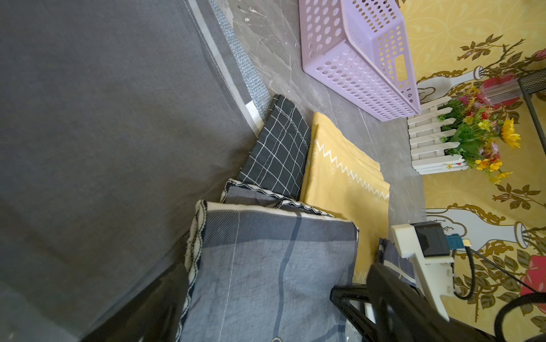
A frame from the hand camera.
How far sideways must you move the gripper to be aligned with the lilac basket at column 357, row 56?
Right 11.4 cm
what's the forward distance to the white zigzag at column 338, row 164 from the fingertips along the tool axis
Approximately 18.2 cm
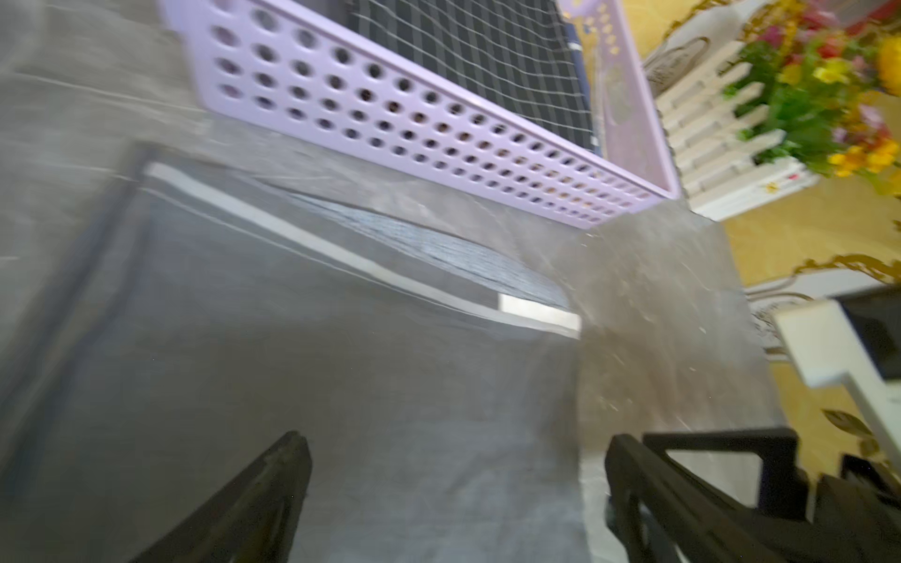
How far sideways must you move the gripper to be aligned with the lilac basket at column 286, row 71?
Left 7.7 cm
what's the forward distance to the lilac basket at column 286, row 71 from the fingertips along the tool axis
Approximately 10.6 cm
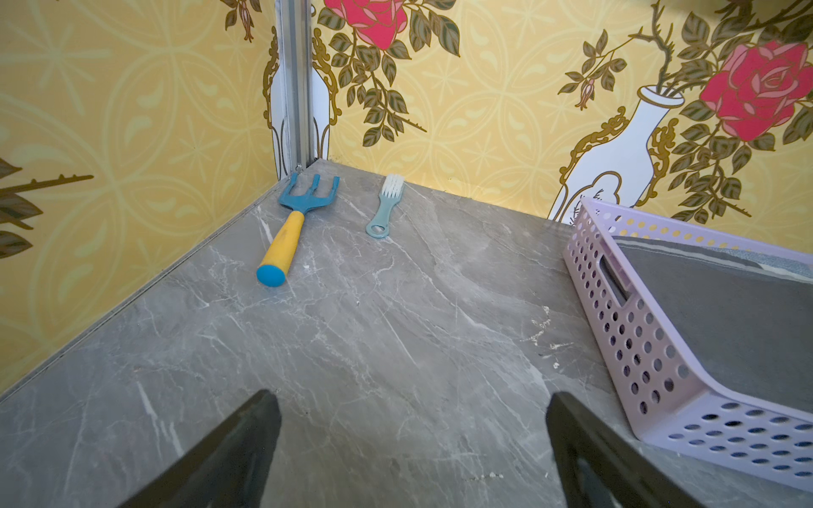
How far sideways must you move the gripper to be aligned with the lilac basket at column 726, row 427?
Right 20.9 cm
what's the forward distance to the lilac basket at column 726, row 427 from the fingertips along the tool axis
Approximately 5.3 cm
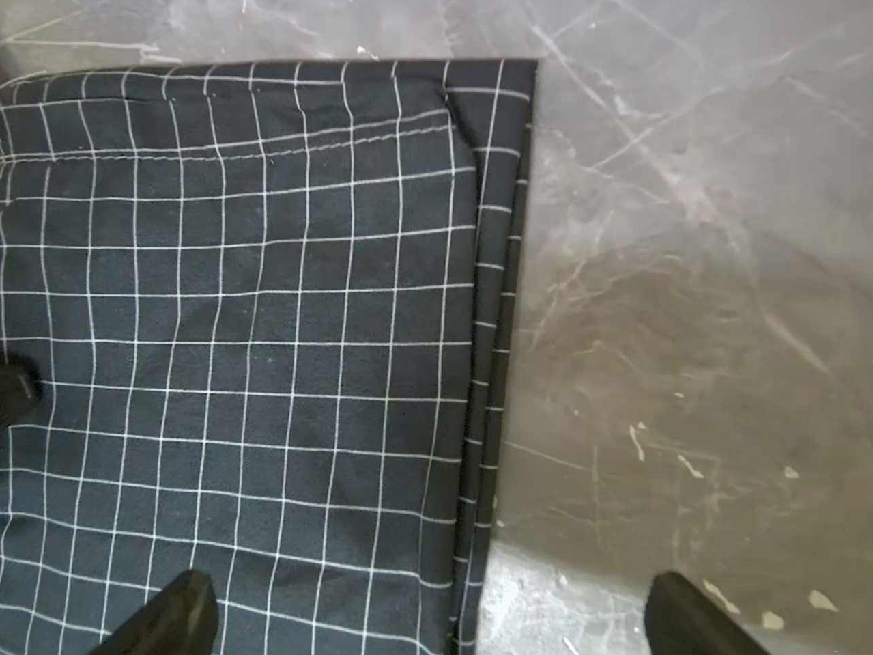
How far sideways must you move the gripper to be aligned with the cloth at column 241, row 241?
Left 6.5 cm
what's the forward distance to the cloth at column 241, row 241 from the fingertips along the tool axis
Approximately 9.6 cm
